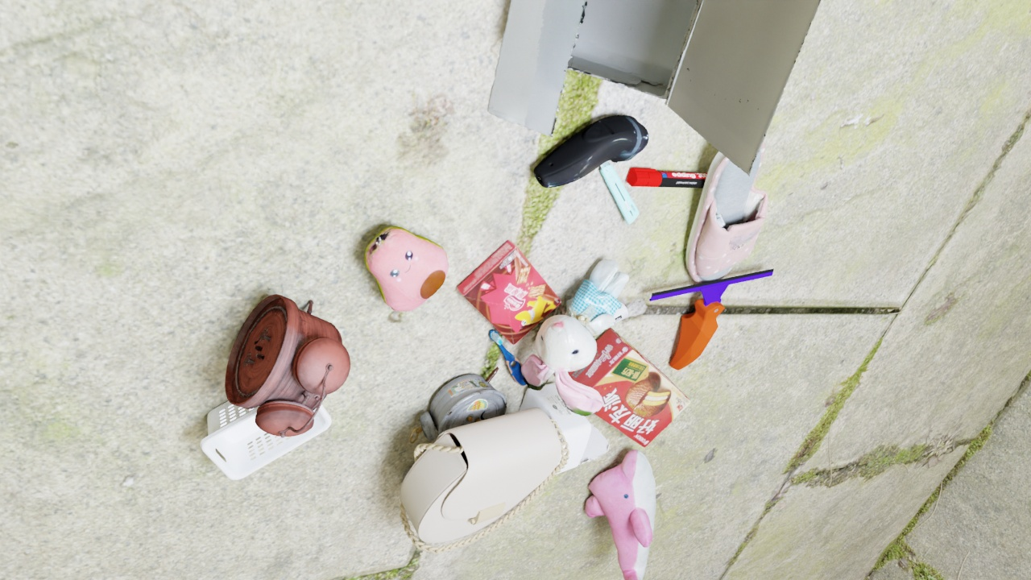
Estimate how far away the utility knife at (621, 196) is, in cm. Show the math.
Edges: (604, 162), (634, 221)
Physical size parallel to the image plane ≈ 8.4 cm
Size in pixels = √((634 − 604)² + (221 − 162)²) = 66 px
Focal length ≈ 740 px
Depth = focal length × physical size ÷ size in pixels = 740 × 8.4 ÷ 66 = 94.2 cm
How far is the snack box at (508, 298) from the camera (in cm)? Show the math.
Edges: (481, 263), (535, 325)
Physical size parallel to the image plane ≈ 10.6 cm
Size in pixels = √((535 − 481)² + (325 − 263)²) = 82 px
Depth = focal length × physical size ÷ size in pixels = 740 × 10.6 ÷ 82 = 95.7 cm
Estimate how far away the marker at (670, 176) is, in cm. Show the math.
Edges: (626, 176), (704, 181)
Physical size parallel to the image plane ≈ 10.2 cm
Size in pixels = √((704 − 626)² + (181 − 176)²) = 78 px
Depth = focal length × physical size ÷ size in pixels = 740 × 10.2 ÷ 78 = 96.8 cm
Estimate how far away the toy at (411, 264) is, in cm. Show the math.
Edges: (374, 236), (433, 295)
Physical size parallel to the image plane ≈ 9.1 cm
Size in pixels = √((433 − 374)² + (295 − 236)²) = 83 px
Depth = focal length × physical size ÷ size in pixels = 740 × 9.1 ÷ 83 = 81.1 cm
